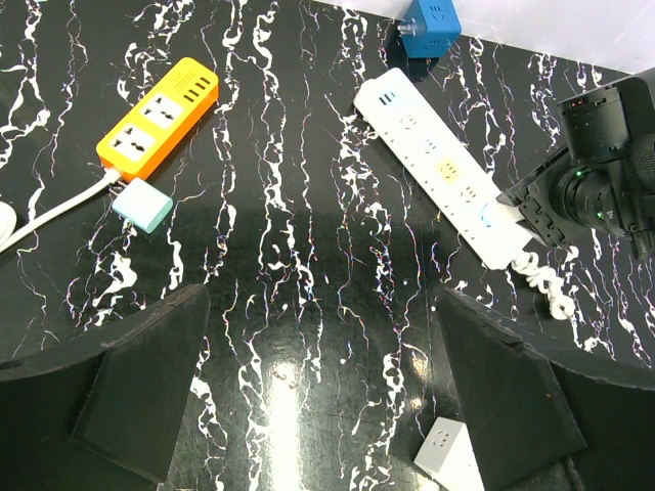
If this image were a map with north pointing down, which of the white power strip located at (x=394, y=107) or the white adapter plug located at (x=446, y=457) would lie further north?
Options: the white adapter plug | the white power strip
the white adapter plug

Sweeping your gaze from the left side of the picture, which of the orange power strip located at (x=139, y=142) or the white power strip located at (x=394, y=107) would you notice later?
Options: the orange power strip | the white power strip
the white power strip

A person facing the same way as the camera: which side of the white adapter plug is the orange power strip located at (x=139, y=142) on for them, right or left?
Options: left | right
left

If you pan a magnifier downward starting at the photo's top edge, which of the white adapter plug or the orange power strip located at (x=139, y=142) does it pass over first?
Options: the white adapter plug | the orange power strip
the orange power strip

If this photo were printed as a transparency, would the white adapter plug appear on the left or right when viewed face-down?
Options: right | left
left

